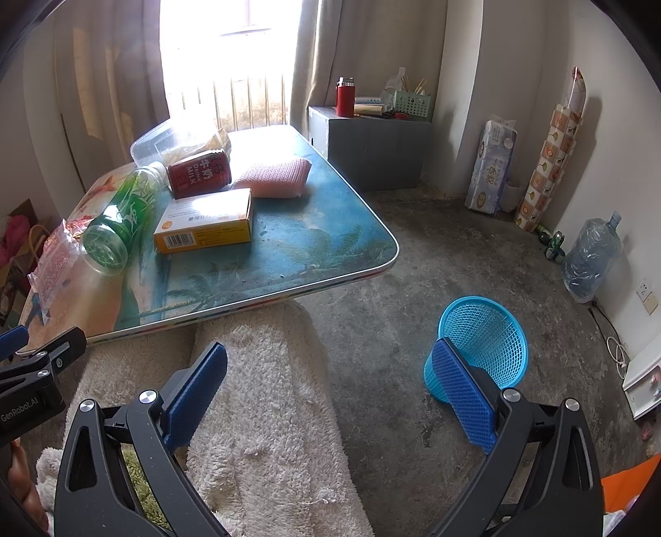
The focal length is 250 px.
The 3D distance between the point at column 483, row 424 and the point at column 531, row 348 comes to 0.946m.
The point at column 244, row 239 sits 0.271m from the camera.
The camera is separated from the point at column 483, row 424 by 0.059m.
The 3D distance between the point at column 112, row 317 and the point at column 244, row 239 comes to 0.177m.
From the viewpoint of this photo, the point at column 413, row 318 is 0.769m away.
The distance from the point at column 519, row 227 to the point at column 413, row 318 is 1.039m.
